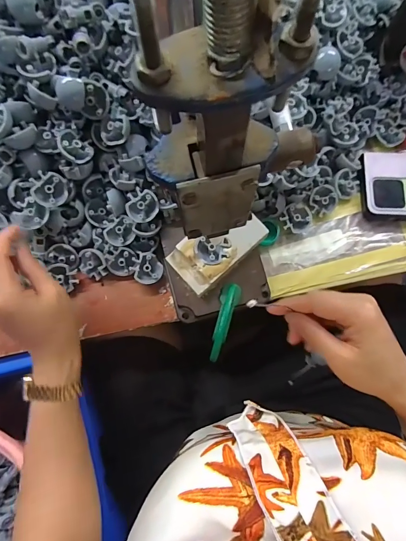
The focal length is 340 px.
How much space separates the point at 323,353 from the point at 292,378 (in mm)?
189

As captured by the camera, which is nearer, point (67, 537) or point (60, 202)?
point (67, 537)

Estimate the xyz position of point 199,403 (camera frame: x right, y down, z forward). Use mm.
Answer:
(-4, 178, 449)

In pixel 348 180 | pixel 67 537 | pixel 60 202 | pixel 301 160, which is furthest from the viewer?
pixel 348 180

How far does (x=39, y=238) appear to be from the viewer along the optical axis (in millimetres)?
412

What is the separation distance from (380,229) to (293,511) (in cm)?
35.2

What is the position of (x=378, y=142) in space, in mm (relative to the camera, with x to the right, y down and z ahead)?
(245, -178, 472)

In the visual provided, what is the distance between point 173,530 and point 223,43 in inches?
10.81

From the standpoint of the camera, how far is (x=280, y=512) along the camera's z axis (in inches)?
8.67

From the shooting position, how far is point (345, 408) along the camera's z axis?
1.470 ft

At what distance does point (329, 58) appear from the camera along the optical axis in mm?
417

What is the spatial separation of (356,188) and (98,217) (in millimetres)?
338

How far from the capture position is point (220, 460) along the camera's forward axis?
0.870ft

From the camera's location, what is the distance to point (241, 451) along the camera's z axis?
0.271m

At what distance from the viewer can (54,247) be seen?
1.369 feet

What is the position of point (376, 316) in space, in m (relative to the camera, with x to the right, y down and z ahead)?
(0.141, 0.038, 0.272)

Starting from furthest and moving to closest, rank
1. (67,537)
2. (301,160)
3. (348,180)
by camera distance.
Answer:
1. (348,180)
2. (67,537)
3. (301,160)

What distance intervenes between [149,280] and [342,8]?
415 millimetres

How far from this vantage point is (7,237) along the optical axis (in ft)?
1.031

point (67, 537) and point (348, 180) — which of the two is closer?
point (67, 537)

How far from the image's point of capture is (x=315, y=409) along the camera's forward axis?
1.492 ft

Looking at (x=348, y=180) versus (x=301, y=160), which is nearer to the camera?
(x=301, y=160)

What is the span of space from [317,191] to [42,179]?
333mm
